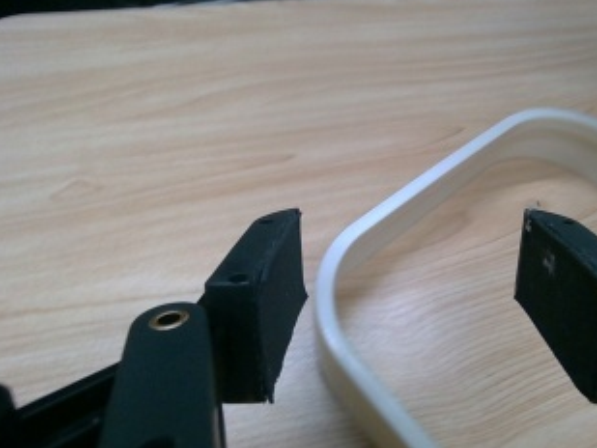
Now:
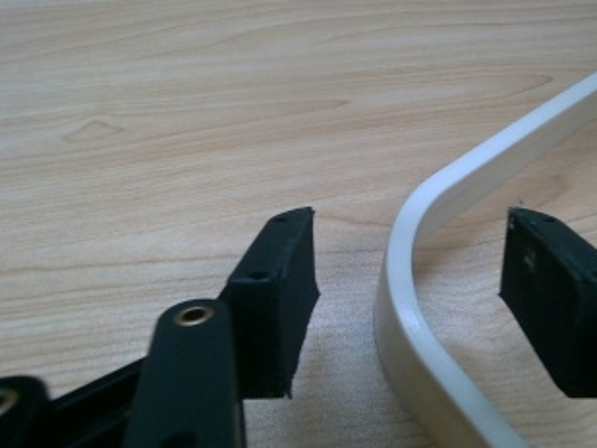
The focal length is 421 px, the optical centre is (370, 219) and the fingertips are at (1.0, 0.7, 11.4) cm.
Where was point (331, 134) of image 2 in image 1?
[280, 184]
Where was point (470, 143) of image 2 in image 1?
[394, 188]
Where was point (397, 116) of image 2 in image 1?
[334, 167]
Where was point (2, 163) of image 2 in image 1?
out of view
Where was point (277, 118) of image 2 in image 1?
[235, 172]
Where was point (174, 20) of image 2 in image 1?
[143, 85]
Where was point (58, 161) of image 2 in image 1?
[47, 217]
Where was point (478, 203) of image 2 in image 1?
[399, 237]
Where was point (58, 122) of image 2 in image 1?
[44, 183]
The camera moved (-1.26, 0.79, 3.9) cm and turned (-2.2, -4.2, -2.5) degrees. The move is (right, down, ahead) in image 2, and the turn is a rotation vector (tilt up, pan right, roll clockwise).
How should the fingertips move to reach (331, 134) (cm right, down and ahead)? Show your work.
Same point in image 1: (280, 184)
Lens distortion: small
With the camera's turn undone = (280, 184) rotated by (2.2, 4.2, 2.5) degrees = (313, 165)
Parallax in y = 165 - 134 = 31 px
Pixels from centre = 165 - 219 = -54 px
Depth = (focal length × move down - pixels from centre × move ahead) / parallax = (421 × 0.79 - (-54) × 3.9) / 31 = (332.59 - (-210.6)) / 31 = 543.19 / 31 = 17.5 cm
Right of the camera = (x - centre x) × depth / focal length = (331 - 370) × 17.5 / 421 = -1.6 cm
Down from the camera = (y - centre y) × depth / focal length = (134 - 219) × 17.5 / 421 = -3.5 cm
From the fingertips = (right, down, depth) - fingertips = (-1.6, -3.5, 17.5) - (1.0, 0.7, 11.4) = (-2.6, -4.2, 6.1) cm
Between the fingers? no
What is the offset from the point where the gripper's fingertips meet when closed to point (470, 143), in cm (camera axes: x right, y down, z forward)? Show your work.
Same point in image 1: (394, 188)
Lens distortion: small
With the camera's turn undone = (394, 188) rotated by (2.2, 4.2, 2.5) degrees = (427, 173)
Parallax in x = 427 - 470 = -43 px
Pixels from centre = 427 - 370 = 57 px
Depth = (focal length × move right - pixels from centre × move ahead) / parallax = (421 × (-1.26) - 57 × 3.9) / (-43) = (-530.46 - 222.3) / (-43) = -752.76 / (-43) = 17.5 cm
Right of the camera = (x - centre x) × depth / focal length = (470 - 370) × 17.5 / 421 = 4.2 cm
Down from the camera = (y - centre y) × depth / focal length = (143 - 219) × 17.5 / 421 = -3.2 cm
From the fingertips = (right, down, depth) - fingertips = (4.2, -3.2, 17.5) - (1.0, 0.7, 11.4) = (3.2, -3.9, 6.1) cm
Between the fingers? no
